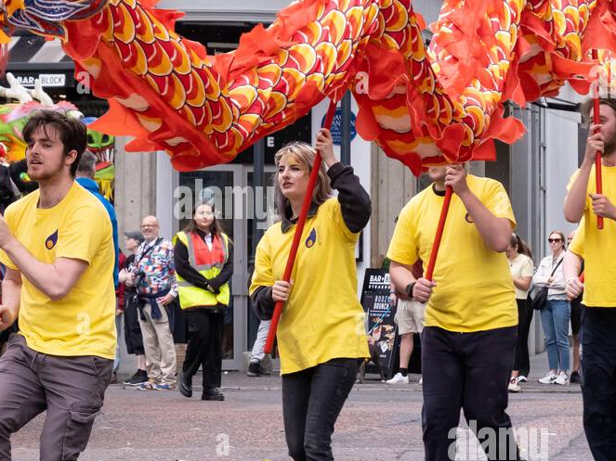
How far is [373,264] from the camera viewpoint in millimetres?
23372

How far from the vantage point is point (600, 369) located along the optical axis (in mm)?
9155

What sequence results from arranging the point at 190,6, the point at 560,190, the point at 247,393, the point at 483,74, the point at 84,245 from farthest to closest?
the point at 560,190 → the point at 190,6 → the point at 247,393 → the point at 483,74 → the point at 84,245

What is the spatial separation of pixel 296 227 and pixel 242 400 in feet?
33.0

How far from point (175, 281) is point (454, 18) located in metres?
10.3

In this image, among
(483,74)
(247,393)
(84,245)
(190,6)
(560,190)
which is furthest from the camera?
(560,190)

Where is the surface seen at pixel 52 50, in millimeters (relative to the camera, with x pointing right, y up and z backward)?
(-2933, 2071, -21080)

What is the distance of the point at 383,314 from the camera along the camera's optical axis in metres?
22.0

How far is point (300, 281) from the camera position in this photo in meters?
8.04

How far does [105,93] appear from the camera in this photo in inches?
296

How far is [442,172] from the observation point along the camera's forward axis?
8.73 meters

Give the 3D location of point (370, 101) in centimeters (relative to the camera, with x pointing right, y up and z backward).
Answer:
(29, 60, -866)

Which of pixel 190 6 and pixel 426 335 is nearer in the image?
pixel 426 335

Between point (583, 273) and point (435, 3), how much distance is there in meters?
16.0

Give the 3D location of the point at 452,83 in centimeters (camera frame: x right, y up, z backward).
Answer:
(70, 71, -899)

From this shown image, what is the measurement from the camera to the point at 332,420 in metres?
7.96

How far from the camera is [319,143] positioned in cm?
808

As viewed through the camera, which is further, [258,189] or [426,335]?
[258,189]

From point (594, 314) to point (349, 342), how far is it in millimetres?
1729

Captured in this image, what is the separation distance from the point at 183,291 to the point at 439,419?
360 inches

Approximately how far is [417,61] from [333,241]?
3.41ft

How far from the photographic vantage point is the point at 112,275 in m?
7.78

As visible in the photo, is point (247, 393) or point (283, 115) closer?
point (283, 115)
